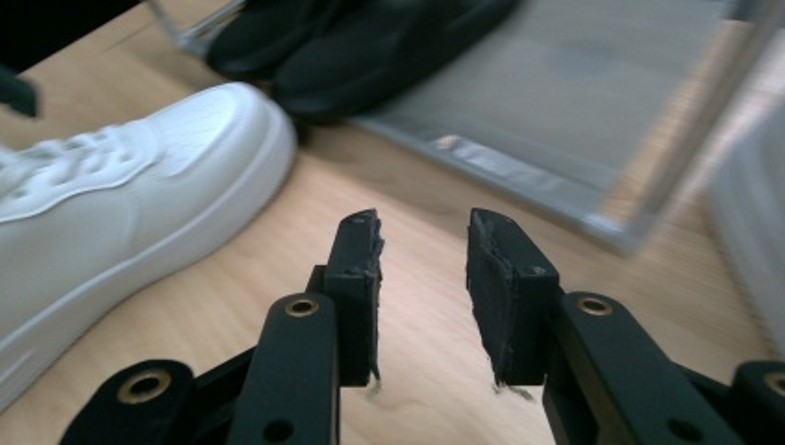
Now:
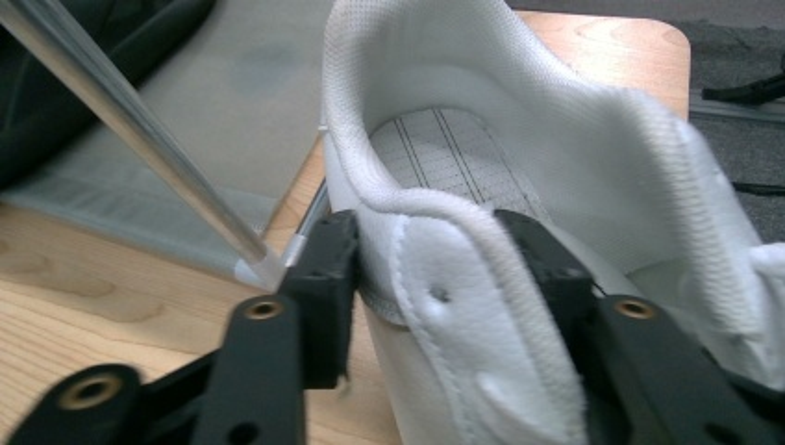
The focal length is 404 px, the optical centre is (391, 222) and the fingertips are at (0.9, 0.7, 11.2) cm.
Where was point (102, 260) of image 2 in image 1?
[441, 186]
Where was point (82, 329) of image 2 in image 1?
[427, 236]
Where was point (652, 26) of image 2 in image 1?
out of view
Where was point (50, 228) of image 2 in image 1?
[391, 152]
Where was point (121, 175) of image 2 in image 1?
[457, 122]
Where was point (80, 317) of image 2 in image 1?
[425, 227]
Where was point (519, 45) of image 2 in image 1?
out of view
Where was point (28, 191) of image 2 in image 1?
[376, 120]
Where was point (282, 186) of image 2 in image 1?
[623, 161]
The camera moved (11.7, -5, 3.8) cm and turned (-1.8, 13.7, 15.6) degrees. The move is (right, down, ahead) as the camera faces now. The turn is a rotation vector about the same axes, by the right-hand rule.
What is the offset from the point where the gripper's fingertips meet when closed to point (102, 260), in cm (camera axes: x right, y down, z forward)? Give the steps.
In image 1: (441, 186)
Lens distortion: small
Corrected for the turn = (441, 186) rotated by (1.8, -13.7, -15.6) degrees = (332, 174)
Parallax in x = 332 - 102 = 230 px
Pixels from centre = 332 - 391 = -59 px
Depth = (focal length · move right - pixels from centre · move ahead) / parallax = (404 · 11.7 - (-59) · 3.8) / 230 = (4726.8 - (-224.2)) / 230 = 4951 / 230 = 21.5 cm
Right of the camera = (x - centre x) · depth / focal length = (102 - 391) · 21.5 / 404 = -15.4 cm
Down from the camera = (y - centre y) · depth / focal length = (260 - 222) · 21.5 / 404 = 2.0 cm
From the fingertips = (right, down, depth) - fingertips = (-15.4, 2.0, 21.5) - (0.9, 0.7, 11.2) = (-16.3, 1.3, 10.3) cm
Is that point where the fingertips would close? no
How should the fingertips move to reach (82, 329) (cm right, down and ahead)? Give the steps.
In image 1: (427, 236)
Lens distortion: small
Corrected for the turn = (427, 236) rotated by (1.8, -13.7, -15.6) degrees = (332, 226)
Parallax in x = 332 - 82 = 250 px
Pixels from centre = 332 - 391 = -59 px
Depth = (focal length · move right - pixels from centre · move ahead) / parallax = (404 · 11.7 - (-59) · 3.8) / 250 = (4726.8 - (-224.2)) / 250 = 4951 / 250 = 19.8 cm
Right of the camera ≈ -15.3 cm
Down from the camera ≈ 5.3 cm
From the fingertips = (right, down, depth) - fingertips = (-15.3, 5.3, 19.8) - (0.9, 0.7, 11.2) = (-16.2, 4.6, 8.6) cm
Is that point where the fingertips would close? no
